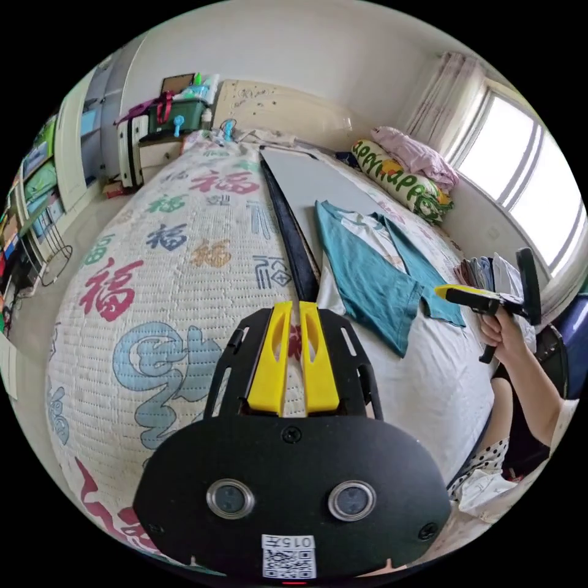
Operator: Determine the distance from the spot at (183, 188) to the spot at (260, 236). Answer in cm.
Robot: 49.6
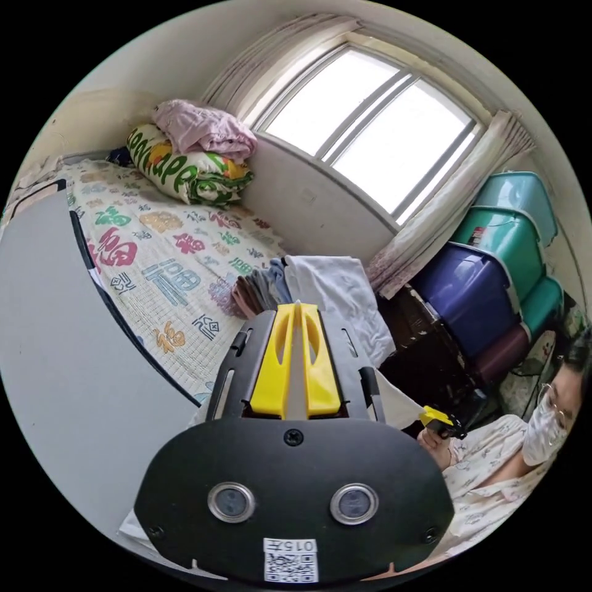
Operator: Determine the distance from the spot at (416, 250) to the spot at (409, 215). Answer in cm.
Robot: 42.2
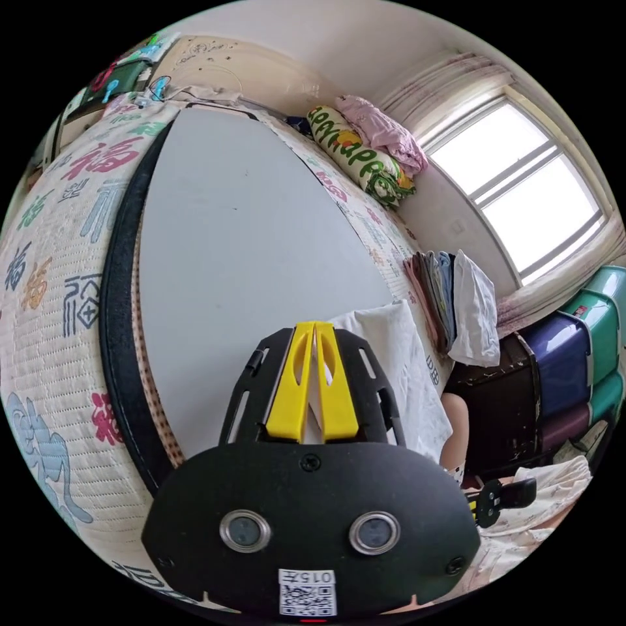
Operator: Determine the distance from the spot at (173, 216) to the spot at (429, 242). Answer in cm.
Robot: 236.4
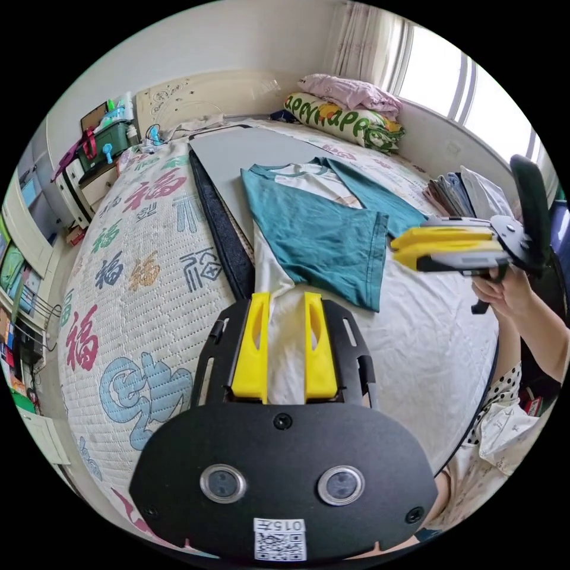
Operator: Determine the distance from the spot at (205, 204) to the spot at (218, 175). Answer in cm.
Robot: 20.2
